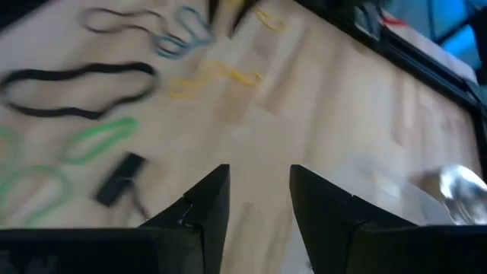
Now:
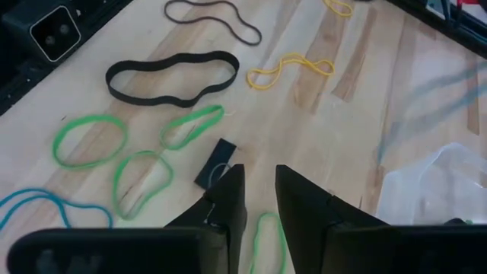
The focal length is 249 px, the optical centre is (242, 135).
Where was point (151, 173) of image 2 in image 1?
[42, 189]
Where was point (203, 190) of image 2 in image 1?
[103, 207]
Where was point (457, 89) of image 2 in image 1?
[385, 102]
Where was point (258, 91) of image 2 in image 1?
[179, 103]
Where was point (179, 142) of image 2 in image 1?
[81, 156]
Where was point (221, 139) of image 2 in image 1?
[128, 152]
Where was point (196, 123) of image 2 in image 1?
[104, 136]
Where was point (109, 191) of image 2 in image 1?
out of view
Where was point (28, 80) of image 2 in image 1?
out of view
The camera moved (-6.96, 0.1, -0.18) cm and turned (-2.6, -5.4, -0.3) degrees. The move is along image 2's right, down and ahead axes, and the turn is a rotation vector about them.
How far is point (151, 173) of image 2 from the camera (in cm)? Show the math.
Same point in image 1: (42, 189)
Lens distortion: small
Corrected for the turn = (42, 189) rotated by (2.6, 5.4, 0.3) degrees = (79, 173)
Disparity in x = 79 − 151 = -72 px
Pixels from centre = 79 − 242 = -163 px
Depth = (focal length × move right − pixels from centre × move ahead) ÷ disparity = (249 × (-6.96) − (-163) × (-0.18)) ÷ (-72) = (-1733.04 − 29.34) ÷ (-72) = -1762.38 ÷ (-72) = 24.5 cm
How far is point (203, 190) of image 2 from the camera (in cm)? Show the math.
Same point in image 1: (103, 207)
Lens distortion: small
Corrected for the turn = (103, 207) rotated by (2.6, 5.4, 0.3) degrees = (133, 191)
Disparity in x = 133 − 203 = -70 px
Pixels from centre = 133 − 242 = -109 px
Depth = (focal length × move right − pixels from centre × move ahead) ÷ disparity = (249 × (-6.96) − (-109) × (-0.18)) ÷ (-70) = (-1733.04 − 19.62) ÷ (-70) = -1752.66 ÷ (-70) = 25.0 cm
